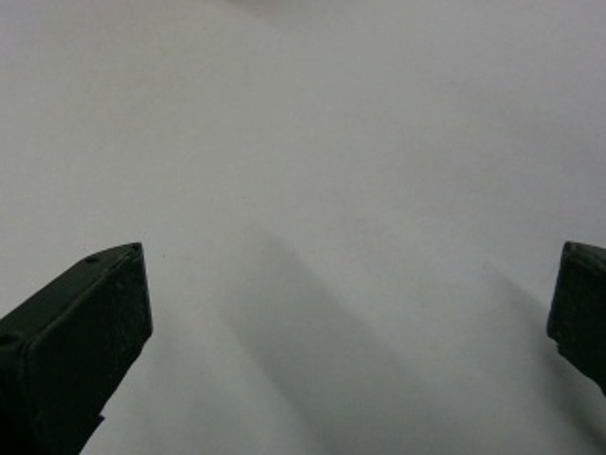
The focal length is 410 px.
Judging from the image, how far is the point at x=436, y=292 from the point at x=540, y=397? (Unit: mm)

Straight line: 34 mm.

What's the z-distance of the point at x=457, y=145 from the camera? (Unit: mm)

134 mm or so.

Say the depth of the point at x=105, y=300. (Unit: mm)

The camera is 74 mm from the point at x=105, y=300.

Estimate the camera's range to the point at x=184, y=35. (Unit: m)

Close to 0.191 m.

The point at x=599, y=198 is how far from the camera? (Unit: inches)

I'd say 4.6 in.

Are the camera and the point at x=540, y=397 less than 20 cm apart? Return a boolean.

True

